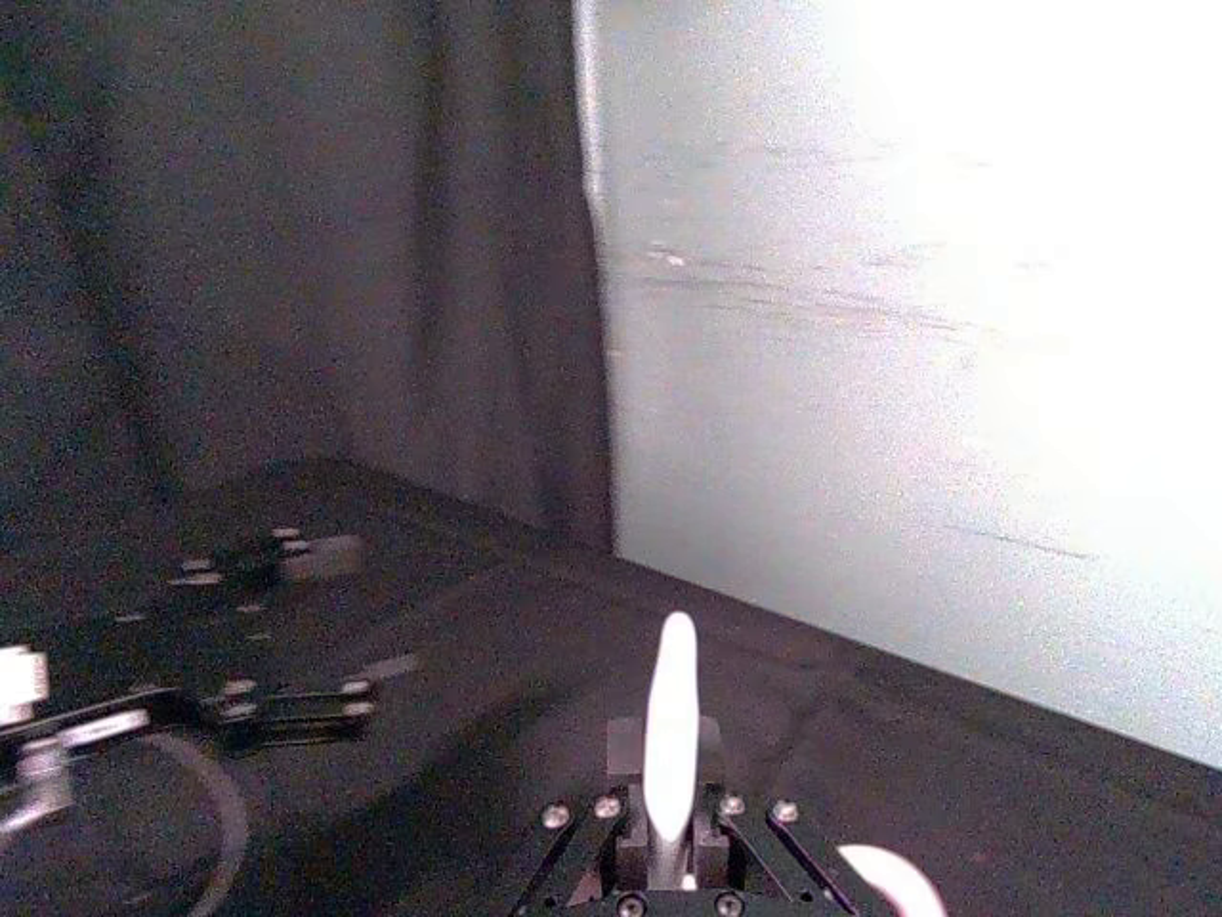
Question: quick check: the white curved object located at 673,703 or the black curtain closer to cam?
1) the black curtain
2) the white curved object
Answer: 2

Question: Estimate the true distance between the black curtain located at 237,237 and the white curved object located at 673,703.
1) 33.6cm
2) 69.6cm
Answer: 2

